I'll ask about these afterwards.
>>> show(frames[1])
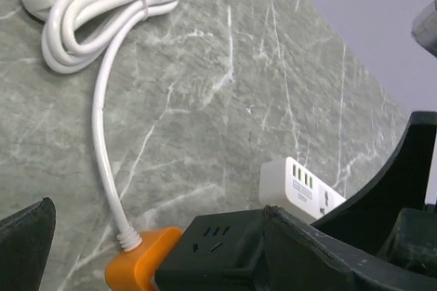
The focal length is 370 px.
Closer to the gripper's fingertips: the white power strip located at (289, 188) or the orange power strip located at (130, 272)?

orange power strip

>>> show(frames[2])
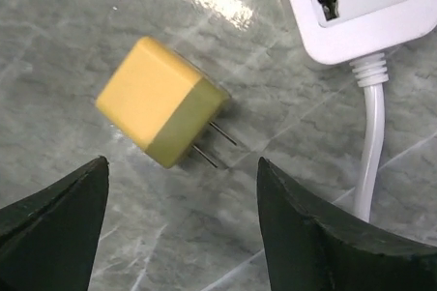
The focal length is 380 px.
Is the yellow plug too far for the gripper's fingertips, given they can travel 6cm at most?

No

